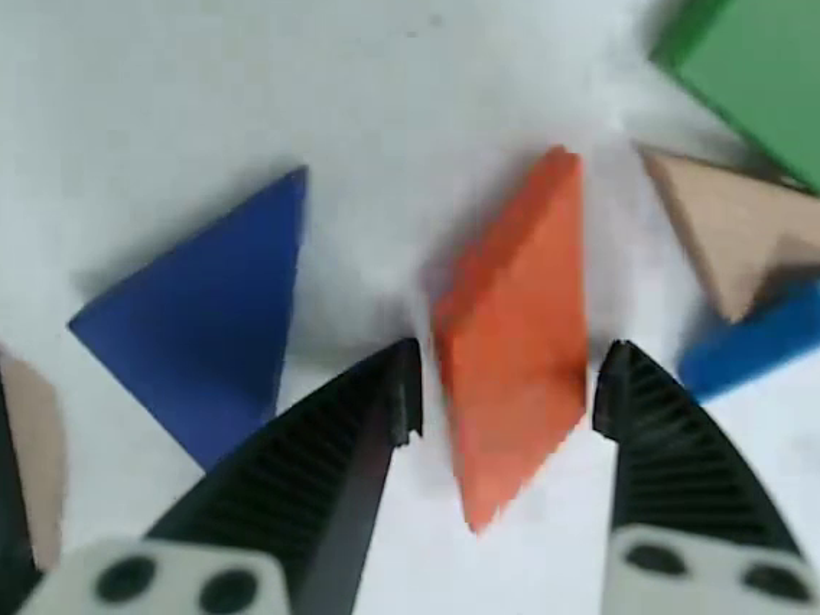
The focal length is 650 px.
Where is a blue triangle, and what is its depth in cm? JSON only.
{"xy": [207, 319], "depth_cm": 13.3}
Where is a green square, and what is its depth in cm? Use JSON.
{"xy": [784, 44], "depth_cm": 10.7}
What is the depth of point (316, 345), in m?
0.143
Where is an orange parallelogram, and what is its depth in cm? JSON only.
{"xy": [517, 313], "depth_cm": 12.9}
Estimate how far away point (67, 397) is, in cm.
14.5
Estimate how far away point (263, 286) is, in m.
0.131
